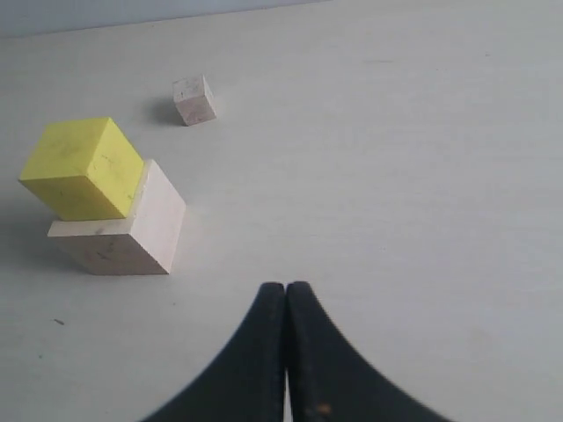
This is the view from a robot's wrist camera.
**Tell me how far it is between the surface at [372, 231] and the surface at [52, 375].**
31.7 centimeters.

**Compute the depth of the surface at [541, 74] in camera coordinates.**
46.3 centimeters.

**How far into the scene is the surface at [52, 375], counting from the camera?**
39.2 centimeters.

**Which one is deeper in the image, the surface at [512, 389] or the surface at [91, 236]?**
The surface at [91, 236].

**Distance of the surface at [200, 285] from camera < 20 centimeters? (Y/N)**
N.

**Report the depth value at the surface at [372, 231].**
40.1 centimeters.

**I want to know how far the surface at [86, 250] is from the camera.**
39.4 centimeters.

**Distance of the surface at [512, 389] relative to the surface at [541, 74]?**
32.7 centimeters.

